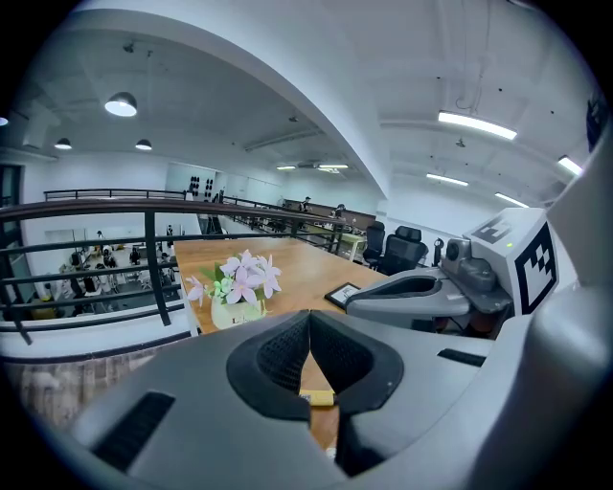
Is the surface at column 271, row 271 nearer to the point the photo was taken from than the surface at column 249, row 295?
[A] No
[B] Yes
A
Which sits closer to the camera, the surface at column 292, row 144 or the surface at column 418, row 321, in this frame?
[A] the surface at column 418, row 321
[B] the surface at column 292, row 144
A
Out of the surface at column 437, row 222 and the surface at column 273, row 277, which one is the farther away?
[A] the surface at column 273, row 277
[B] the surface at column 437, row 222
B
Range to the surface at column 249, row 337?
[A] 62 millimetres
[B] 87 millimetres
A
Estimate the real-world distance between the surface at column 273, row 277 and the surface at column 418, row 321.
[A] 61 millimetres
[B] 101 millimetres
[C] 278 millimetres
[D] 168 millimetres
C
